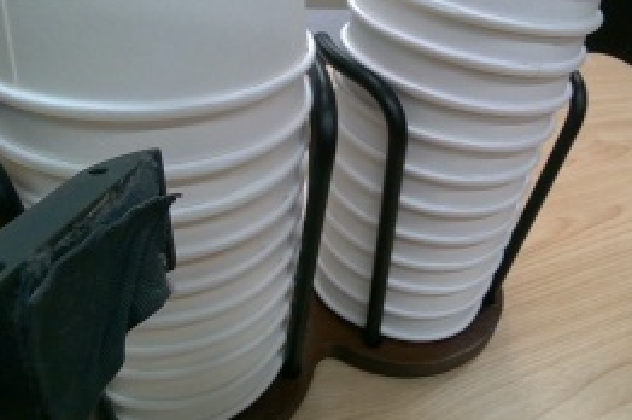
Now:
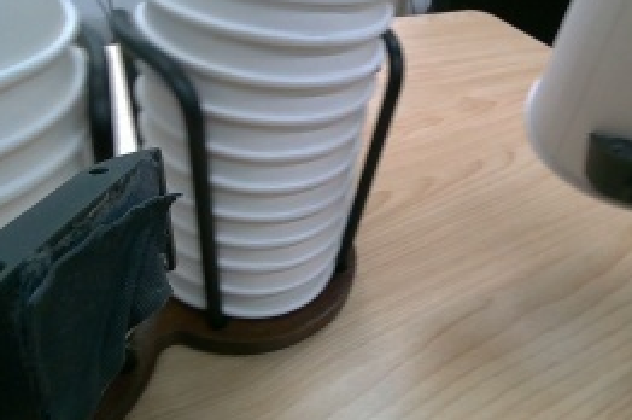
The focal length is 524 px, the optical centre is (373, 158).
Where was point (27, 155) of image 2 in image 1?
[271, 159]
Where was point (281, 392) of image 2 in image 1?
[432, 419]
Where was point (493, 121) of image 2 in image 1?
[628, 167]
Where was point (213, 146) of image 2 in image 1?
[409, 166]
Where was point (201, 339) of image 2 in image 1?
[357, 355]
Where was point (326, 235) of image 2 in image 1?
[488, 265]
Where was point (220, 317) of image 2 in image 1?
[376, 336]
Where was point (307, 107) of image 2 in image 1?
[501, 134]
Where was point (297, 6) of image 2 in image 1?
[513, 35]
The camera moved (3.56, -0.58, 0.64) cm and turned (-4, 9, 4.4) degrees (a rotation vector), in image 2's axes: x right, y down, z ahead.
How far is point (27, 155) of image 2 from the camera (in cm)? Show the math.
Same point in image 1: (271, 159)
Lens distortion: small
Without the rotation = (271, 159) rotated by (4, -9, -4.4) degrees = (181, 133)
Parallax in x = 181 − 27 = 154 px
Pixels from centre = 181 − 373 = -192 px
Depth = (focal length × move right − pixels from centre × move ahead) ÷ parallax = (524 × 3.56 − (-192) × 0.64) ÷ 154 = (1865.44 − (-122.88)) ÷ 154 = 1988.32 ÷ 154 = 12.9 cm
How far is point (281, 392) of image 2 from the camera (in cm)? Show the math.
Same point in image 1: (432, 419)
Lens distortion: small
Without the rotation = (432, 419) rotated by (4, -9, -4.4) degrees = (367, 371)
Parallax in x = 367 − 281 = 86 px
Pixels from centre = 367 − 373 = -6 px
Depth = (focal length × move right − pixels from centre × move ahead) ÷ parallax = (524 × 3.56 − (-6) × 0.64) ÷ 86 = (1865.44 − (-3.84)) ÷ 86 = 1869.28 ÷ 86 = 21.7 cm
